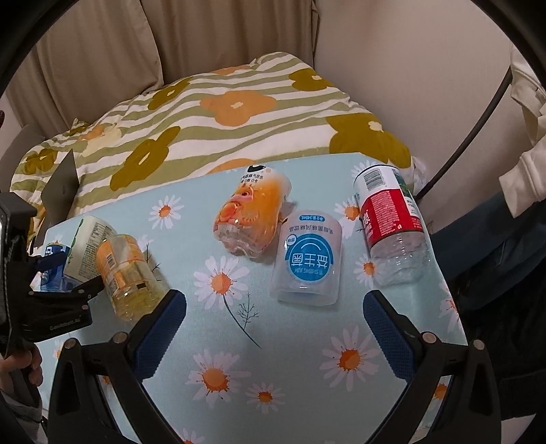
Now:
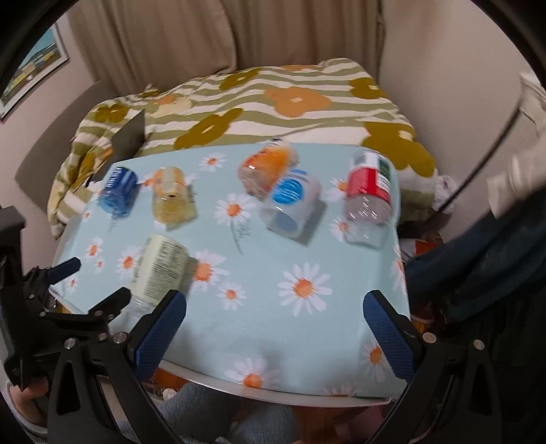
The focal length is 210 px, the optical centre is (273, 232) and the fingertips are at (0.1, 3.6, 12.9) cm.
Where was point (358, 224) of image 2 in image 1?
[387, 262]
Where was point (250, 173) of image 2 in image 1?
[234, 230]
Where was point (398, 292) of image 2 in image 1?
[455, 332]
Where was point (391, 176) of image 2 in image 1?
[408, 191]
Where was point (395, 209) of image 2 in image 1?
[426, 235]
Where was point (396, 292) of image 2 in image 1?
[452, 333]
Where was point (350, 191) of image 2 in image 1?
[376, 227]
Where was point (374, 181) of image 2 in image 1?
[406, 209]
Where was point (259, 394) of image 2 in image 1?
out of view
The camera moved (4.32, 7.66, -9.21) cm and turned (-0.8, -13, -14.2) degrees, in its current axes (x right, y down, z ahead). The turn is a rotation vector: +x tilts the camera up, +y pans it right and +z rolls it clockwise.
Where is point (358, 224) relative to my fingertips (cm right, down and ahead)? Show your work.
Same point in image 1: (387, 262)
Lens distortion: too large to triangulate
Depth by eye ≈ 25.0 cm
Right of the camera ≈ 10.6 cm
Down from the camera ≈ -1.0 cm
From the fingertips = (right, down, depth) - fingertips = (10.6, -1.0, 25.0) - (0.1, 3.6, 12.9) = (10.5, -4.6, 12.1) cm
Would closing now pinch that exact spot? no
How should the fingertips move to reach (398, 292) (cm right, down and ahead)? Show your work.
Same point in image 1: (455, 332)
Lens distortion: too large to triangulate
Depth by eye ≈ 18.1 cm
Right of the camera ≈ 12.7 cm
Down from the camera ≈ 6.1 cm
From the fingertips = (right, down, depth) - fingertips = (12.7, 6.1, 18.1) - (0.1, 3.6, 12.9) = (12.6, 2.5, 5.2) cm
Would closing now pinch that exact spot? no
